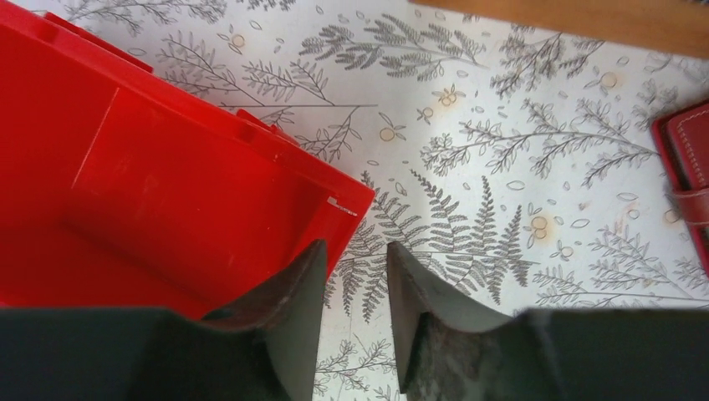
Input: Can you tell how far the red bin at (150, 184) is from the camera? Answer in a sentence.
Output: It's roughly 22.1 centimeters from the lens.
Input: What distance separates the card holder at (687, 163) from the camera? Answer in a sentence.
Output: I'd estimate 19.6 centimeters.
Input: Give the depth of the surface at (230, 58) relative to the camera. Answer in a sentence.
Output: It's roughly 22.0 centimeters from the lens.
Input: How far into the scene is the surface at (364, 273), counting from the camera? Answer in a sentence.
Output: It's about 22.3 centimeters away.
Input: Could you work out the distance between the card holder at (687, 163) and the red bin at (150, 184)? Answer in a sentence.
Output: I get 31.0 centimeters.
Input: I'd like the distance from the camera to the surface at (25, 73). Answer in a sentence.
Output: The depth is 17.0 centimeters.
